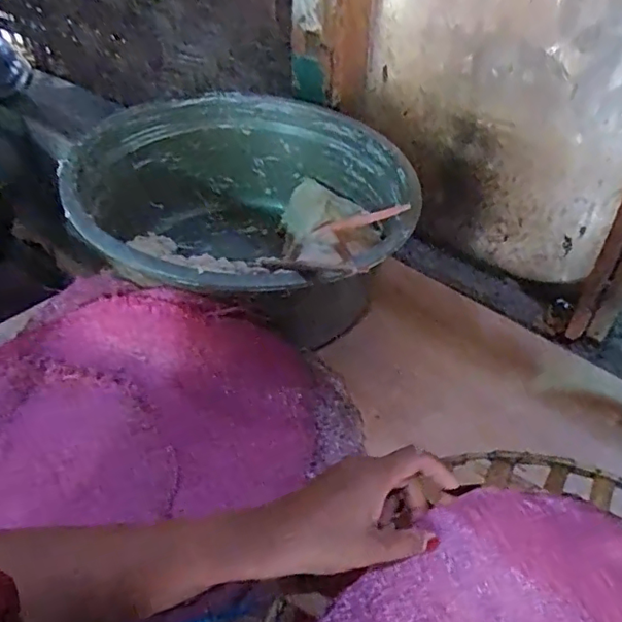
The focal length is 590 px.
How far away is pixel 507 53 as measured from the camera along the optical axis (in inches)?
43.35

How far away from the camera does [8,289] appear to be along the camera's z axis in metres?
1.537

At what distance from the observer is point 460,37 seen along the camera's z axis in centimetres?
107.1

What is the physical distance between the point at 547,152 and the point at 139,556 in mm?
705

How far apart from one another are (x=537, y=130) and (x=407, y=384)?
38.7cm

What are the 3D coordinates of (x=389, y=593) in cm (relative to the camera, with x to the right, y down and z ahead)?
(5.5, 19.6, 40.7)

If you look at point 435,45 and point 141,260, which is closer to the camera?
point 141,260

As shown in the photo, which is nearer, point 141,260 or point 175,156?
point 141,260

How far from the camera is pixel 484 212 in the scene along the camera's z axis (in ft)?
3.055

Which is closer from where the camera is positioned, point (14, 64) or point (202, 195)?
point (202, 195)

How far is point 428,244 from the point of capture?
3.401ft

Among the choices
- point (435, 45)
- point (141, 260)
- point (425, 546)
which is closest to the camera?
point (425, 546)

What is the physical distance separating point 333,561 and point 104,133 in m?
0.648

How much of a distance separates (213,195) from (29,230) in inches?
28.33

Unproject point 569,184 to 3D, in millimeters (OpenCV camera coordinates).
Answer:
(362, -176, 810)

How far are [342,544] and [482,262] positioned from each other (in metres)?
0.690

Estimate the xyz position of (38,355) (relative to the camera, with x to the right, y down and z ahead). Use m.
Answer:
(-0.306, 0.051, 0.689)

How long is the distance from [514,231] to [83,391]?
0.656 m

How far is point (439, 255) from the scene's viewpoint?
1.030 m

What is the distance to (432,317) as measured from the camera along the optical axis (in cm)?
78.2

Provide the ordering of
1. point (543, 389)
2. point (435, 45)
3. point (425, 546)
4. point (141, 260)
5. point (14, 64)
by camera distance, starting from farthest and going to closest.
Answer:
point (14, 64) > point (435, 45) > point (543, 389) > point (141, 260) > point (425, 546)

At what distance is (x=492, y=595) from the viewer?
1.337 ft

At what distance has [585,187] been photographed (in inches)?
31.52
